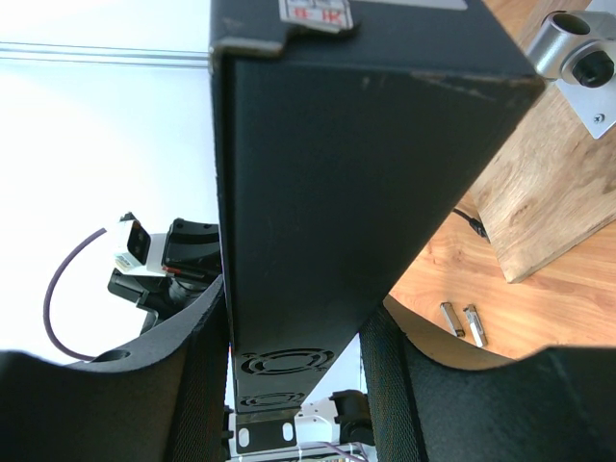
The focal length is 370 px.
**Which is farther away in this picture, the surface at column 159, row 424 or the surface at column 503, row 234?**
The surface at column 503, row 234.

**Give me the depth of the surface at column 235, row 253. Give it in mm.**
80 millimetres.

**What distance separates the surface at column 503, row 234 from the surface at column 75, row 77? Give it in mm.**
973 millimetres.

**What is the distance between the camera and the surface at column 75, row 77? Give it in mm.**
882 millimetres.

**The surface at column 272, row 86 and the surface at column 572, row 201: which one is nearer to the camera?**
The surface at column 272, row 86.

